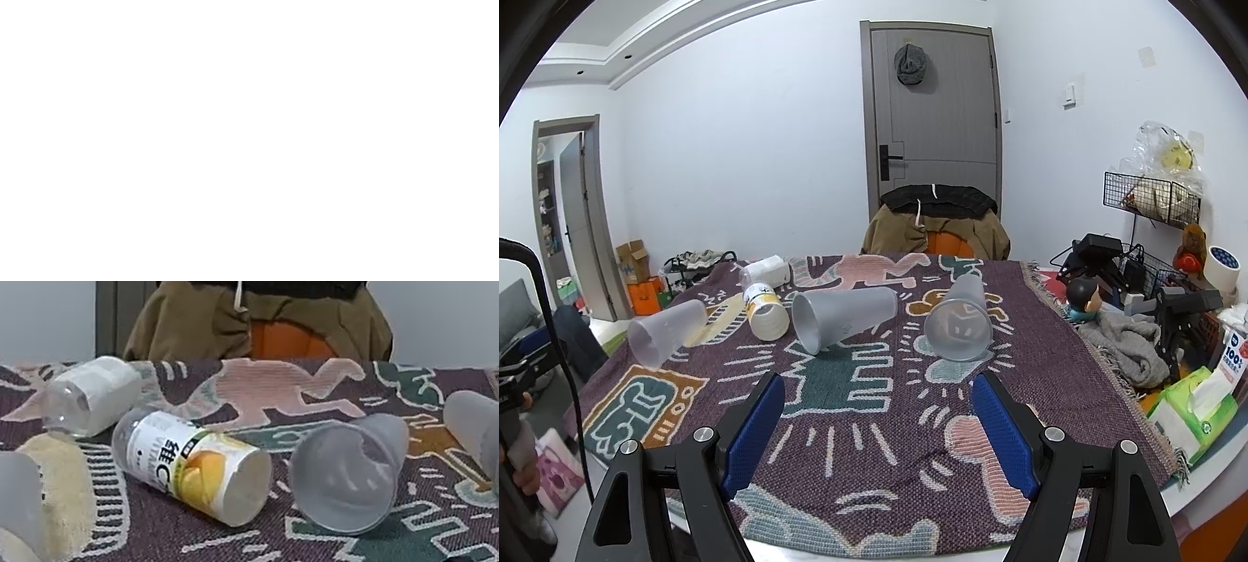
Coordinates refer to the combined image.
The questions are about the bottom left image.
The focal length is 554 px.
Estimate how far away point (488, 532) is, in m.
0.413
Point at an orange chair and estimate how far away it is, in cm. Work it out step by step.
Pixel: (291, 343)
Endpoints: (251, 340), (324, 340)
Size in pixels = 324 - 251 = 73 px
Physical size: about 17.6 cm
Depth = focal length * physical size / size in pixels = 554 * 17.6 / 73 = 133.6 cm
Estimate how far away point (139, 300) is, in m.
1.914
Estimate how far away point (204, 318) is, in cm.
125.3
